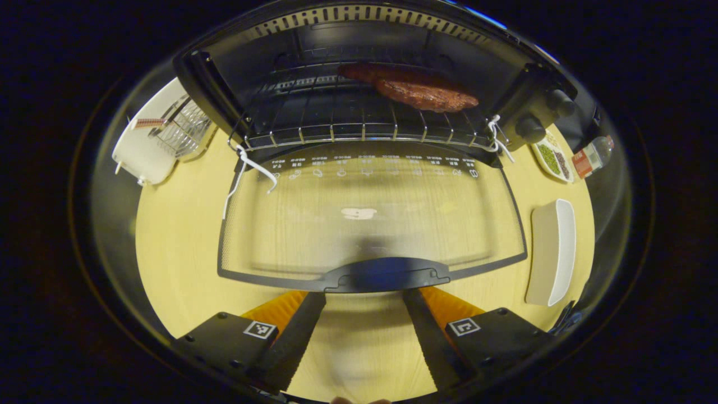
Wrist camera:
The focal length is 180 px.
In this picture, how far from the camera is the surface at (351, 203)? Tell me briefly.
Estimated at 164 mm.
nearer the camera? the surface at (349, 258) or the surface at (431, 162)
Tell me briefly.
It's the surface at (349, 258).
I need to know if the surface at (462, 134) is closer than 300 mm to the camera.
yep
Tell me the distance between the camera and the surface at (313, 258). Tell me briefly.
Around 147 mm.
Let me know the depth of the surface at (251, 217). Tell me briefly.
Its depth is about 159 mm.
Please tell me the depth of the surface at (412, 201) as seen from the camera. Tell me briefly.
164 mm.
